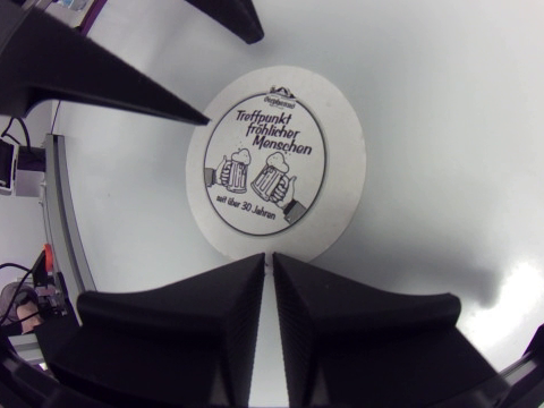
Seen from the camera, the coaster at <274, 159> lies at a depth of 5.2 inches.
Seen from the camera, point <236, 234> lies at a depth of 5.8 inches.
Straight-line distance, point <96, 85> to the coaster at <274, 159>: 3.6 inches.
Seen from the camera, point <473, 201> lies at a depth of 3.0 inches.
